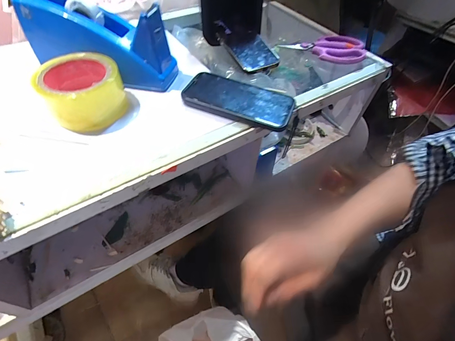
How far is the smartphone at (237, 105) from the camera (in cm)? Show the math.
Edges: (186, 86), (291, 116)
Actual span across the view ~ 16.3 cm
Span in the image = sqrt((291 - 186)**2 + (116 - 86)**2) = 109 px
Focal length ~ 250 px
Distance from the camera = focal length * actual span / span in the image = 250 * 16.3 / 109 = 37.4 cm
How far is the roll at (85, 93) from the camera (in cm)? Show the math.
Edges: (31, 85), (124, 86)
Actual span across the view ~ 12.6 cm
Span in the image = sqrt((124 - 31)**2 + (86 - 85)**2) = 93 px
Distance from the camera = focal length * actual span / span in the image = 250 * 12.6 / 93 = 33.9 cm
